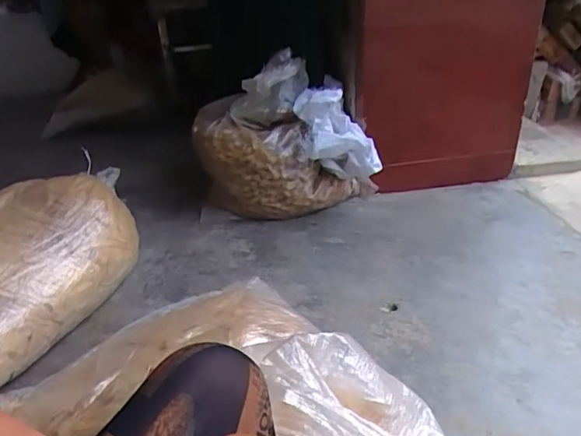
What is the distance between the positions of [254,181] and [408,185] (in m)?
0.55

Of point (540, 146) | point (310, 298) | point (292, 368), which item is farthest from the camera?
point (540, 146)

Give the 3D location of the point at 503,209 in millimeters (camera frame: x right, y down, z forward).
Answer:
(629, -24, 1437)

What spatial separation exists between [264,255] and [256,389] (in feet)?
2.81

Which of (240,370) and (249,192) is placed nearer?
(240,370)

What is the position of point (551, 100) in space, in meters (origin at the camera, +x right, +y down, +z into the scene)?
(1.153, -0.520, 2.150)

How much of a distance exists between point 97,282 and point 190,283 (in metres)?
0.22

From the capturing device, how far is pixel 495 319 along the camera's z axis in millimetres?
1033

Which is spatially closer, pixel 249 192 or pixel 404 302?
pixel 404 302

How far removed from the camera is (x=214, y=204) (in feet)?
5.10

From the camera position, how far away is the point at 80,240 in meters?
1.05

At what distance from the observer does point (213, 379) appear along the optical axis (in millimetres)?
409

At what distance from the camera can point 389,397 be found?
636mm

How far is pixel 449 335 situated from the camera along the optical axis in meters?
0.99

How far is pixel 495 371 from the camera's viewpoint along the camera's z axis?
2.974 feet

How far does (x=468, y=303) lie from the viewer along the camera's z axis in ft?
3.60

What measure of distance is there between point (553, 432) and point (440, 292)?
0.39m

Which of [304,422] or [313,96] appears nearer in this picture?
[304,422]

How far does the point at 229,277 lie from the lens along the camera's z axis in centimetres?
118.2

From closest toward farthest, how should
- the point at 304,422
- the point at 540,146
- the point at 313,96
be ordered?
the point at 304,422 → the point at 313,96 → the point at 540,146

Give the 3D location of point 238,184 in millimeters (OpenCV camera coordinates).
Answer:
(-148, -94, 1388)

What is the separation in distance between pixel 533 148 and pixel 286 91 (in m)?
0.93

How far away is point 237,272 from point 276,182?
28.4 cm
